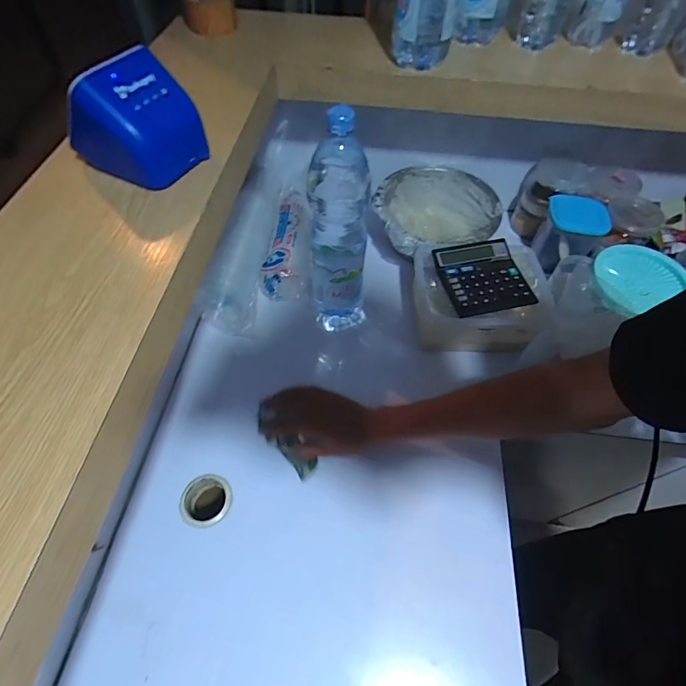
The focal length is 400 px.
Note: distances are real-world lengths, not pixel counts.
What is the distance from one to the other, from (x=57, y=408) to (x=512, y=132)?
730 mm

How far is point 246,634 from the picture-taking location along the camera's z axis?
47.4 cm

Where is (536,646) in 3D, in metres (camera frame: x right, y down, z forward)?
(0.407, 0.639, 0.842)

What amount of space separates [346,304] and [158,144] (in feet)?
1.15

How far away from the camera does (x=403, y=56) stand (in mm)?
572

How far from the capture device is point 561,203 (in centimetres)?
72.9

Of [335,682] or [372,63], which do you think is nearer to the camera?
[335,682]

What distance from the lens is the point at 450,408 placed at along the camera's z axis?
0.50 metres

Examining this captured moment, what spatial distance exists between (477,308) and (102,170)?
0.51 m

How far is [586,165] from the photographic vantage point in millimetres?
773

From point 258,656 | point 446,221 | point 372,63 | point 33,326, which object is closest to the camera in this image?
point 33,326

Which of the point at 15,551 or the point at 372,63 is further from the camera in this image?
the point at 372,63

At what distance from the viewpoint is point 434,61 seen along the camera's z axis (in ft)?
1.94

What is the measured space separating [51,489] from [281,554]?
13.16 inches

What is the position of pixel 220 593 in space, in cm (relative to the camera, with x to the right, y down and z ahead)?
(-15.0, 30.6, 49.0)

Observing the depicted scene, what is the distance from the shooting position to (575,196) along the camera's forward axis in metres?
0.74

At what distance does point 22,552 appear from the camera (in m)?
0.24

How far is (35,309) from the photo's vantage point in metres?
0.34

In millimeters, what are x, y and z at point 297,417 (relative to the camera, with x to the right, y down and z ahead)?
(-63, 104, 557)

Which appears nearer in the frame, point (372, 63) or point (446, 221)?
point (372, 63)

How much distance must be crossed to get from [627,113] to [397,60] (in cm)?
34.9

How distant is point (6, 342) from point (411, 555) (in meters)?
0.50

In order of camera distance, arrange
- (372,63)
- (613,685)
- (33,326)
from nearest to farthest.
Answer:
(33,326) < (613,685) < (372,63)
